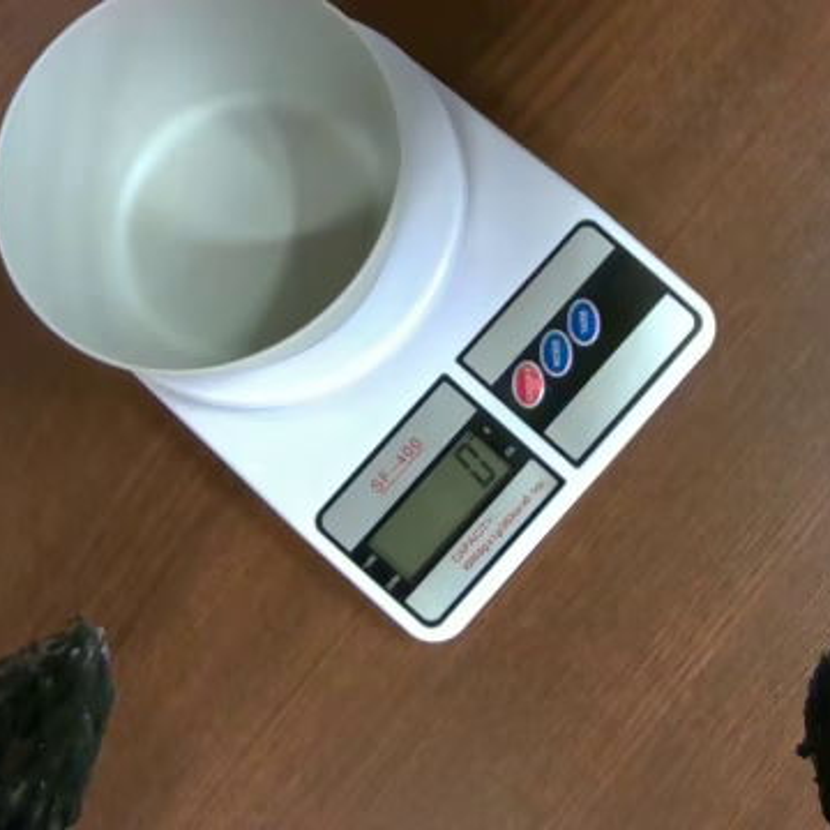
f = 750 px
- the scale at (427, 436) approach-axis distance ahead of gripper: 155 mm
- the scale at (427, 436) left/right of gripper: left
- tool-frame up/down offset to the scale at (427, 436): 46 mm down
